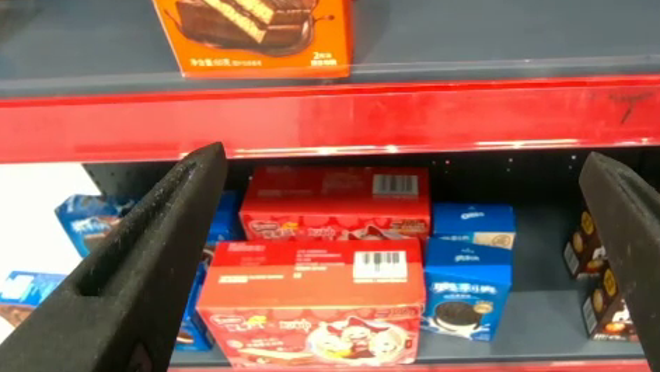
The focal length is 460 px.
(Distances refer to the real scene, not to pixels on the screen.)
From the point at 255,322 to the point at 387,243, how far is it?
0.16m

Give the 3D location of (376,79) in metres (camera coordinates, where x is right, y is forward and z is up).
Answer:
(0.025, 0.266, 0.060)

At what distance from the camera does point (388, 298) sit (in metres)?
0.47

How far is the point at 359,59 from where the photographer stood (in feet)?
0.91

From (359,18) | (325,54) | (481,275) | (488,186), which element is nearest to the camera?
(325,54)

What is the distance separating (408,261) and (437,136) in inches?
9.79

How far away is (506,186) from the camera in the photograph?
73.4 cm

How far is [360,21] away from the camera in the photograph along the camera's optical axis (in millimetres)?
313

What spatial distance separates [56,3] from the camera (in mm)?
375

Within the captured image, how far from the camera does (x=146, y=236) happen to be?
0.322 ft

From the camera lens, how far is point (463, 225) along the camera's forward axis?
0.54 m

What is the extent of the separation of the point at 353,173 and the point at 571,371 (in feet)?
1.18

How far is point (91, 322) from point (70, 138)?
0.818 ft

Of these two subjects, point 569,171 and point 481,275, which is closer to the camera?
point 481,275

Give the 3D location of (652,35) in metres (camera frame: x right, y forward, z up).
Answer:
(0.197, 0.279, 0.092)

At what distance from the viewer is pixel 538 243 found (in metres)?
0.67

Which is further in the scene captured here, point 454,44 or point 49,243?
point 49,243
